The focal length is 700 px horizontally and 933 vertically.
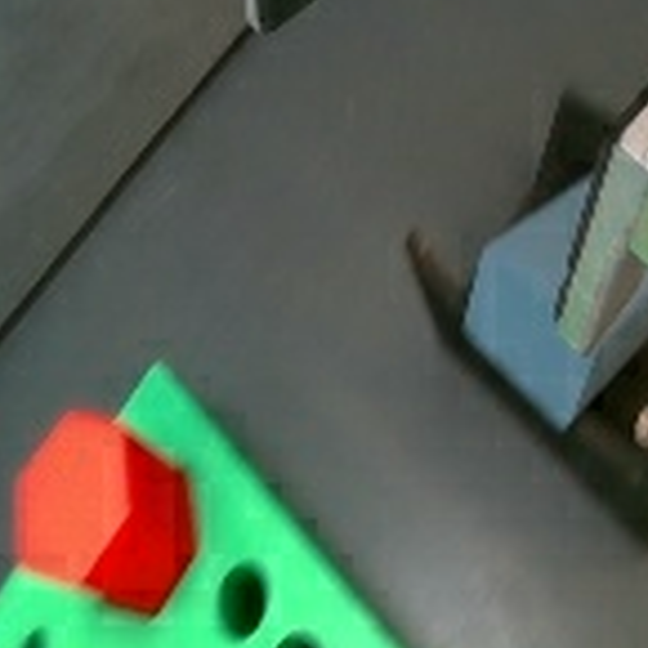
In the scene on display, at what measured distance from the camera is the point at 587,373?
23.3cm

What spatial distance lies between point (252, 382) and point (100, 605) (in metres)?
0.110

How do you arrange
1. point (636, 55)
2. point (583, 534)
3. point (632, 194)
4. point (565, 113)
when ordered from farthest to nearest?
point (636, 55), point (565, 113), point (583, 534), point (632, 194)

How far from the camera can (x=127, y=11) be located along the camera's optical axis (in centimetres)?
42.7

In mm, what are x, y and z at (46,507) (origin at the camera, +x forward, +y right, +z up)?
(266, -101, -50)

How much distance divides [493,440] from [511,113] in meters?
0.138

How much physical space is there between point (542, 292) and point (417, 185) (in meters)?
0.149

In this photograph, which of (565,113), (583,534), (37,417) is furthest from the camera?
(37,417)

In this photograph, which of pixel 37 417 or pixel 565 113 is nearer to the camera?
pixel 565 113

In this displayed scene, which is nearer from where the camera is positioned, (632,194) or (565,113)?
(632,194)

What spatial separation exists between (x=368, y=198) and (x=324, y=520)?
0.133 metres

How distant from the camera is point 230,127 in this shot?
1.428 feet

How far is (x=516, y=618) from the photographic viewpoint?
0.295m

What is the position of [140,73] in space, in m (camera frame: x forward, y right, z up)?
(0.435, -0.112, 0.116)

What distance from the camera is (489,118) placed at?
376 mm

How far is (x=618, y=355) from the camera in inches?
9.99

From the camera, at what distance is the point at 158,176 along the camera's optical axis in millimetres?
441

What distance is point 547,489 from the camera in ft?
1.005

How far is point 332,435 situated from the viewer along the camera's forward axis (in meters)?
0.349

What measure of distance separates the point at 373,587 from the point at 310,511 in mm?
41

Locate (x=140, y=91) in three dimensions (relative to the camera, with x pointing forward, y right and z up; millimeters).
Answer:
(436, -113, 108)

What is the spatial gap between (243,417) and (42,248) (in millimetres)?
162

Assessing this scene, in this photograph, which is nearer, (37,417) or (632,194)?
(632,194)
